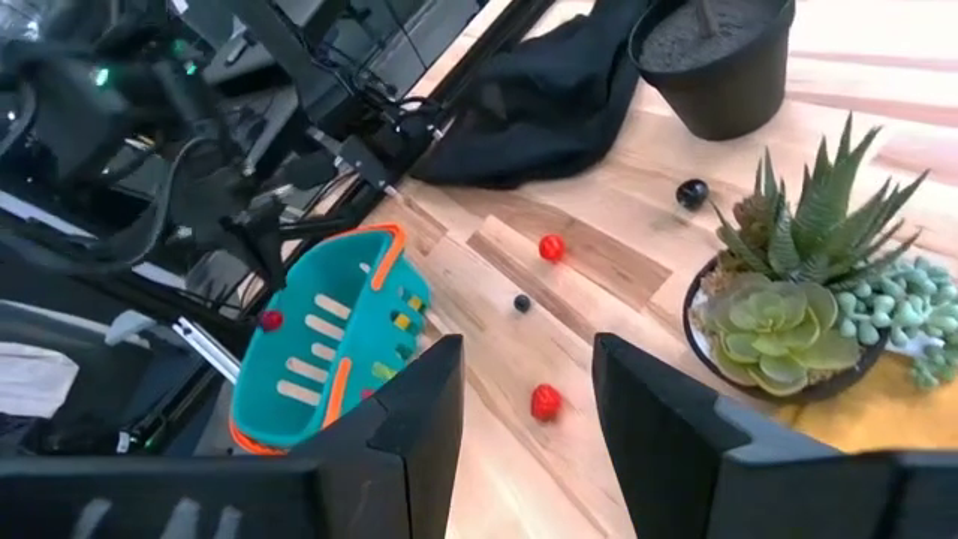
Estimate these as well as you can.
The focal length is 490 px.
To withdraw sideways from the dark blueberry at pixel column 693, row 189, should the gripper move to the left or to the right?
left
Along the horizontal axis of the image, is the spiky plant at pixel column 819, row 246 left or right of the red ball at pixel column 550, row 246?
right
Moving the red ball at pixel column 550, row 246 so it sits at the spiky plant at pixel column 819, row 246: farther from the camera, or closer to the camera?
closer
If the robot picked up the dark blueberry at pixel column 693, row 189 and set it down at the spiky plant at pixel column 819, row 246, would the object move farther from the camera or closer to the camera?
closer
